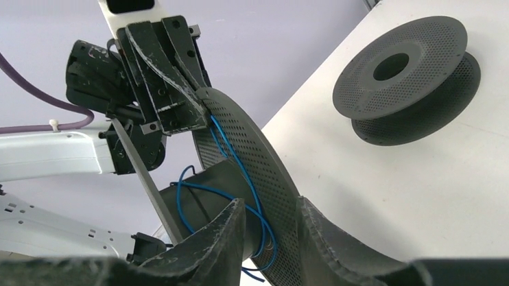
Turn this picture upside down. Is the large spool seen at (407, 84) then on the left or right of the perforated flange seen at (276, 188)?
left
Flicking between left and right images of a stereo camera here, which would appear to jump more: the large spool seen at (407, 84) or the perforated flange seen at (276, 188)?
the perforated flange
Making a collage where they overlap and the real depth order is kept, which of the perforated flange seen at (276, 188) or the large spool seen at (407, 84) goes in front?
the perforated flange
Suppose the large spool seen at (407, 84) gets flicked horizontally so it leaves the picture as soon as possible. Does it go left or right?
right
